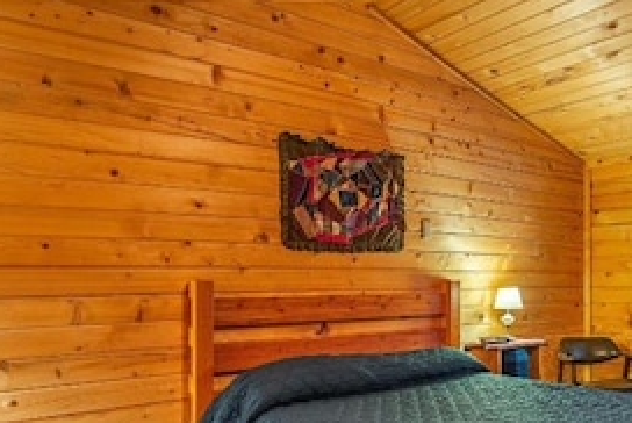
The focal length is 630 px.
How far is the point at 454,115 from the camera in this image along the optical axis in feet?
14.0

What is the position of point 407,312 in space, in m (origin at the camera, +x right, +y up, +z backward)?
(0.58, -0.62, -3.79)

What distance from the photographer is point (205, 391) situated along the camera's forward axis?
302 centimetres

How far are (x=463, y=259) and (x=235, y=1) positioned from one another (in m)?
2.03

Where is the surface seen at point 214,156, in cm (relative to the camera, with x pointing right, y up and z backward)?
(-46, 24, -333)

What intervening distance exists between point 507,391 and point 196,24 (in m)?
2.33

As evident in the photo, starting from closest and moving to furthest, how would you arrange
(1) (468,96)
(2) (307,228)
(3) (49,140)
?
1. (3) (49,140)
2. (2) (307,228)
3. (1) (468,96)

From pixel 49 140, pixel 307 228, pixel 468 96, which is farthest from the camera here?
pixel 468 96

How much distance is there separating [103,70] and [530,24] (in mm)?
2234

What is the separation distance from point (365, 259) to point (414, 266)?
0.38 meters

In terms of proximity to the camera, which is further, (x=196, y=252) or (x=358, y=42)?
(x=358, y=42)

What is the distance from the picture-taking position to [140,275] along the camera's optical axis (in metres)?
3.06

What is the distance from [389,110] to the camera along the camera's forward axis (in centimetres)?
396

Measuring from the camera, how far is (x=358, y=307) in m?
3.59

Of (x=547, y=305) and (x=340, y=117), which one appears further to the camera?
(x=547, y=305)

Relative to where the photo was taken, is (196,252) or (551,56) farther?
(551,56)

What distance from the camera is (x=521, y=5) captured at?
349cm

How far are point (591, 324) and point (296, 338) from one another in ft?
9.12

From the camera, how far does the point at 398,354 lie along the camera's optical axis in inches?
129

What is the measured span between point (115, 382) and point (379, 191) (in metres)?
1.76

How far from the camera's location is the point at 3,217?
283 centimetres

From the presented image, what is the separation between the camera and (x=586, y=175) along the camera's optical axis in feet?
16.3

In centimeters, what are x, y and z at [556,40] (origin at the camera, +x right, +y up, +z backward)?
(143, 99, -368)
